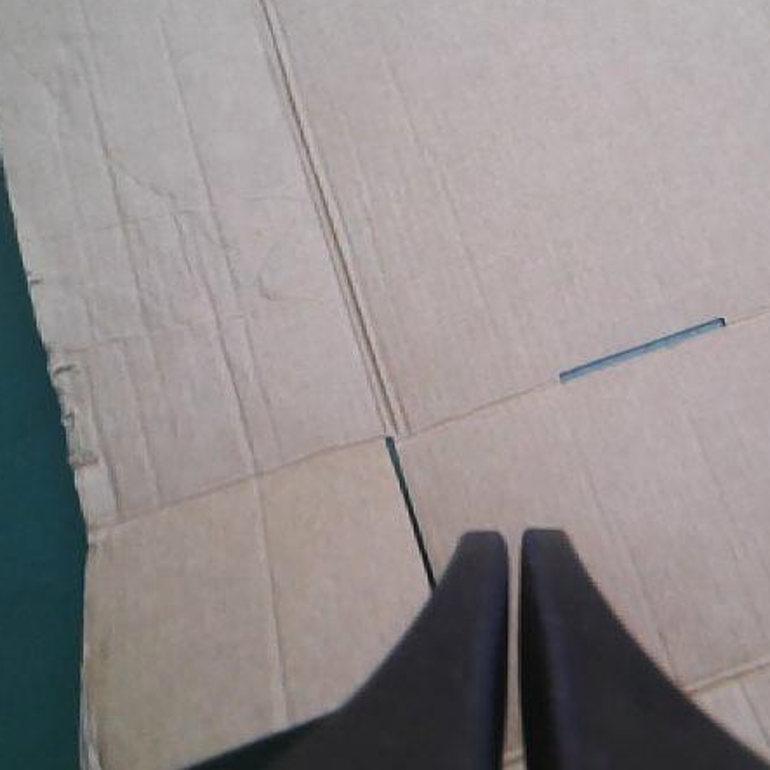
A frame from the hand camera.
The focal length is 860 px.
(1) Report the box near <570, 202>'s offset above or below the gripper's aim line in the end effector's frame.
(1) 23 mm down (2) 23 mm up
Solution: 2
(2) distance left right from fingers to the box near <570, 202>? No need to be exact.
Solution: 20 mm to the right.
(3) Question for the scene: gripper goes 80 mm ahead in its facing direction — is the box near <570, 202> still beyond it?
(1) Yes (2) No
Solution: 1
